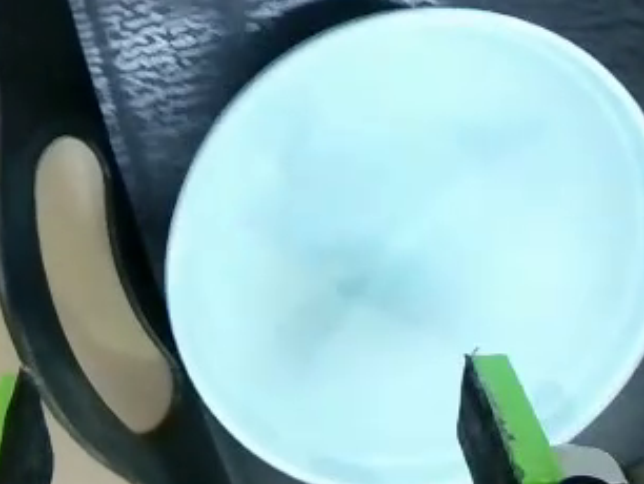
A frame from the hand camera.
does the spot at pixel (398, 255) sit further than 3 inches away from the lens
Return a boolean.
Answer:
True
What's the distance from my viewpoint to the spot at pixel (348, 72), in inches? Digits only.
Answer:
5.8
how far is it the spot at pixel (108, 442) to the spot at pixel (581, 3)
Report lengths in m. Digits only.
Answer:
0.177
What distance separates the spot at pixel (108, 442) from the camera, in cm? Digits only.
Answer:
19.2
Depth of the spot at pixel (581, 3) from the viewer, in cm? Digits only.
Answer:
20.1
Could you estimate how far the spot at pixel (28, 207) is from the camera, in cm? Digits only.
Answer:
17.3
